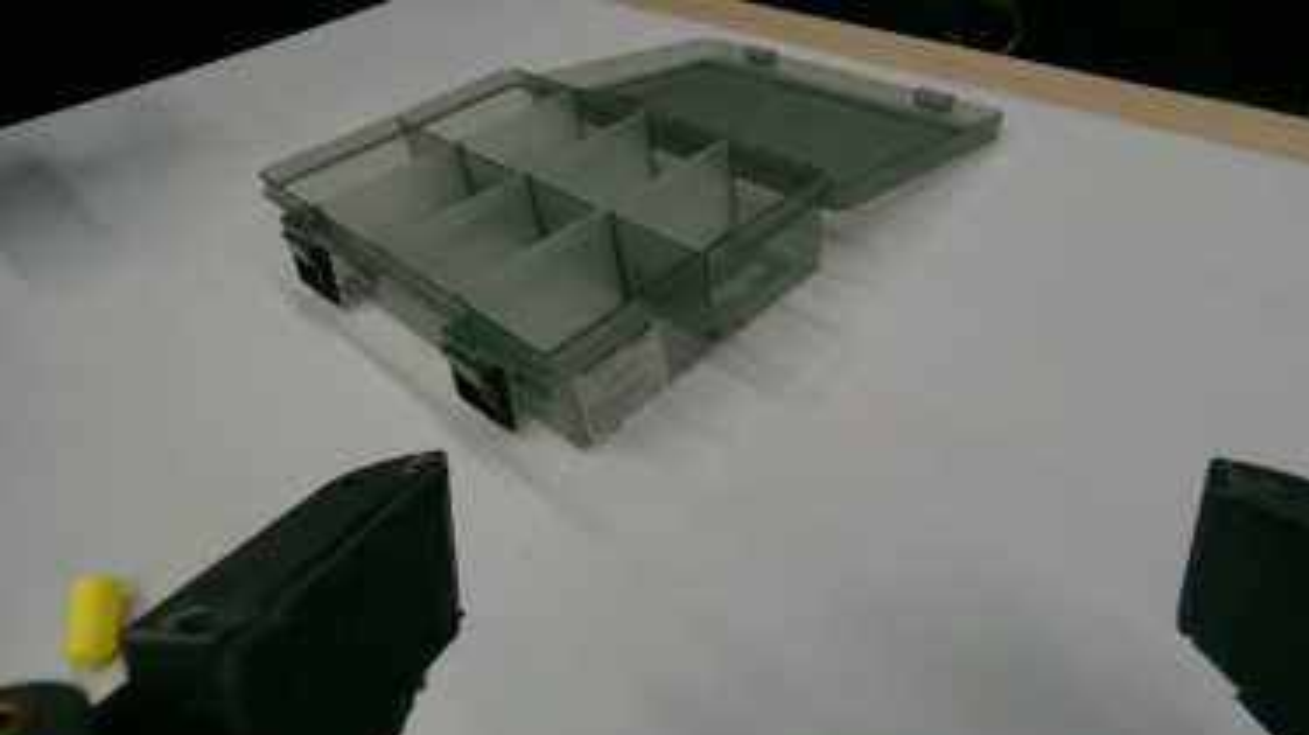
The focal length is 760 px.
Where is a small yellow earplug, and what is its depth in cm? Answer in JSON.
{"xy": [96, 596], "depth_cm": 20.8}
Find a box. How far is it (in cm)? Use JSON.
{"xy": [575, 236], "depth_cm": 26.4}
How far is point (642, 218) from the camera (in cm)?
28.3
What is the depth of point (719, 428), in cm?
24.7
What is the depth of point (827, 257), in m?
0.310
